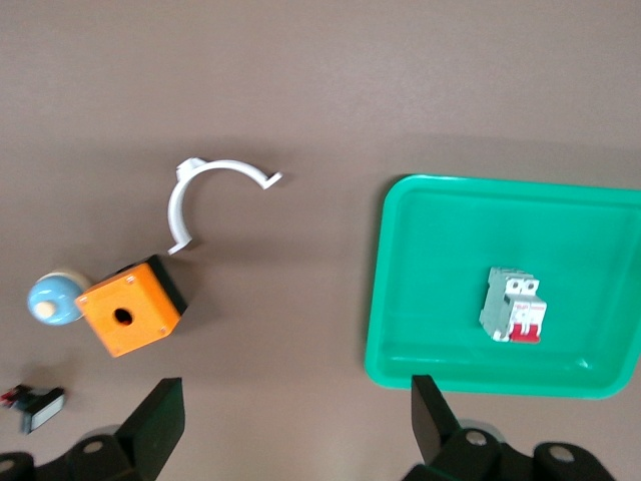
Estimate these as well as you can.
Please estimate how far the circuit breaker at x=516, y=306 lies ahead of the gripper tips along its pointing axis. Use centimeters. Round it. around 24 centimeters
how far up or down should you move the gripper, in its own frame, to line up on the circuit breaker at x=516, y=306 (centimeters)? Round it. 4 centimeters down
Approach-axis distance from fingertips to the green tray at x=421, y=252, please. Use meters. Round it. around 0.29 meters
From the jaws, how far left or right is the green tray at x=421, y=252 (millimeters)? 129 millimeters to the right
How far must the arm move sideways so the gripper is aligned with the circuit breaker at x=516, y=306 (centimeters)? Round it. 22 centimeters to the right
